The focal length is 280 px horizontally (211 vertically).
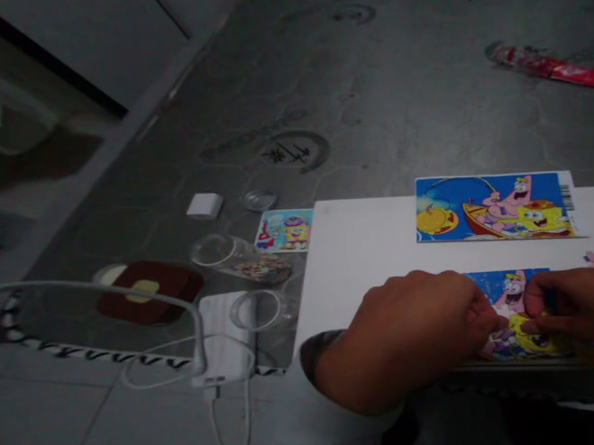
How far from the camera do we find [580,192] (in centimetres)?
20.6

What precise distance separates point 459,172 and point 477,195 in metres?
0.212

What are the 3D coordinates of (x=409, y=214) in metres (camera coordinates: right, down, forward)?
(0.110, -0.014, 0.275)

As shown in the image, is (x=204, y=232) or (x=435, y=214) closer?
(x=435, y=214)

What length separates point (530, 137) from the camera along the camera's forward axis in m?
0.413

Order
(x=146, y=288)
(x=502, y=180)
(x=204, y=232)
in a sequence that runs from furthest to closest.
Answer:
1. (x=204, y=232)
2. (x=146, y=288)
3. (x=502, y=180)

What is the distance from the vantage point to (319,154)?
56.7cm

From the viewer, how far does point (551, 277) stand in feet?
0.472

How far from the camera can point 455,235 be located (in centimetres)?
23.8

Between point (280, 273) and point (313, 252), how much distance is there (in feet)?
0.478

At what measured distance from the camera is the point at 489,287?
0.659ft

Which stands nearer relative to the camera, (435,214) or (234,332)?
(435,214)

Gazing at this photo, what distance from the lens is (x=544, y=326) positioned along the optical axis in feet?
0.490

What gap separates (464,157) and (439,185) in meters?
0.231

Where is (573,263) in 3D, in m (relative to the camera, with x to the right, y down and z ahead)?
(0.234, 0.041, 0.175)

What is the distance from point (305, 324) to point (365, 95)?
61.1 centimetres

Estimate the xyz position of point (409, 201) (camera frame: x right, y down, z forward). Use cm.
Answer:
(11.3, -3.4, 28.6)

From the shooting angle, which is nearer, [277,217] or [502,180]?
[502,180]

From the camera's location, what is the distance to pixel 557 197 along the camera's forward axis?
217mm

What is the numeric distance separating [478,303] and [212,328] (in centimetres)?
34.9

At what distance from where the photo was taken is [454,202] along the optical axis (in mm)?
262

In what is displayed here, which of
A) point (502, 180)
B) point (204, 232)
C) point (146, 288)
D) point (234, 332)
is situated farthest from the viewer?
point (204, 232)

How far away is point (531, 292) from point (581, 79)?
606mm
